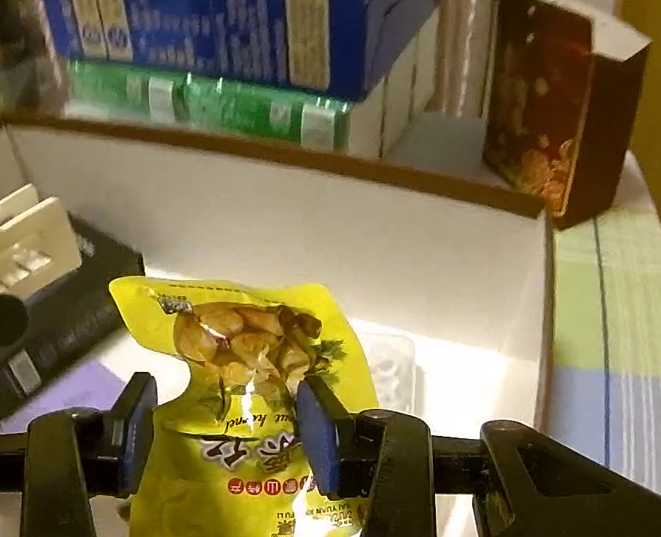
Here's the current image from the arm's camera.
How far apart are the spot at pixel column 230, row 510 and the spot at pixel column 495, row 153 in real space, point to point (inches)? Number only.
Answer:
16.1
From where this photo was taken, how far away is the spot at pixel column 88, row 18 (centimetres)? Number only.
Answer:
40.2
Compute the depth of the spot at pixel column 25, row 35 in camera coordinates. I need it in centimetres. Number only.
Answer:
49.1
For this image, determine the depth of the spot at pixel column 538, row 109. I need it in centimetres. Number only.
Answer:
39.2
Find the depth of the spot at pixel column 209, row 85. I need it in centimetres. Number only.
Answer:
39.9
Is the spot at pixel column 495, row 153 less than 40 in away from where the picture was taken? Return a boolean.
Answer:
true
